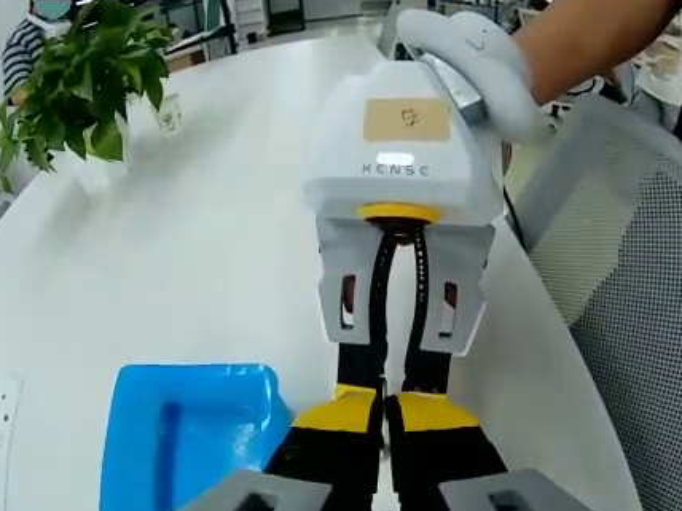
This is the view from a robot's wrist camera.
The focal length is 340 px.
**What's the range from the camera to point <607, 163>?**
22.5cm, roughly.

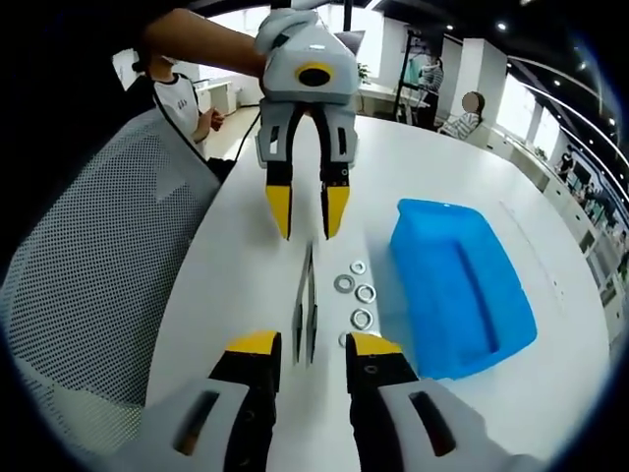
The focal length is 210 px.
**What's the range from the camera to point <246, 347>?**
8.2cm, roughly.

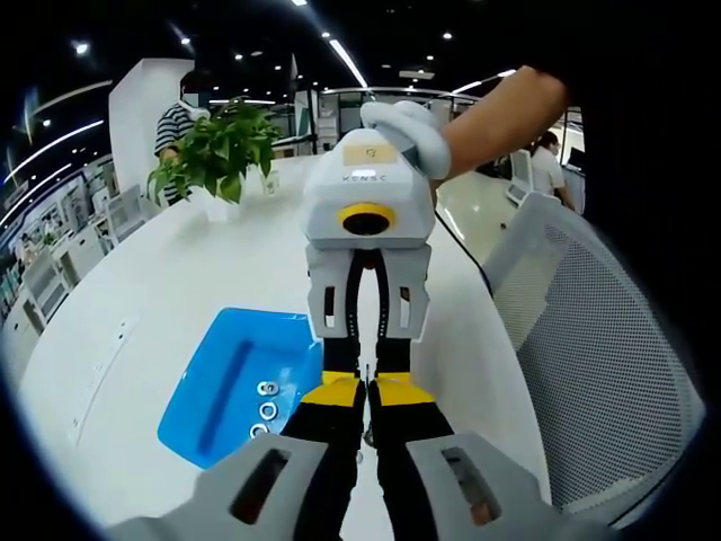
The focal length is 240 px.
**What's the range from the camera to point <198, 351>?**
18.0cm, roughly.

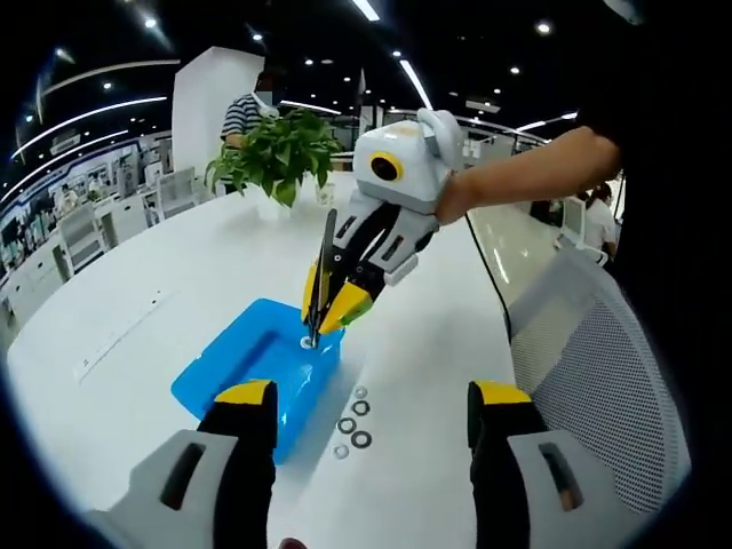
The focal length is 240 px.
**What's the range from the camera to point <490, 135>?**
472.2cm, roughly.

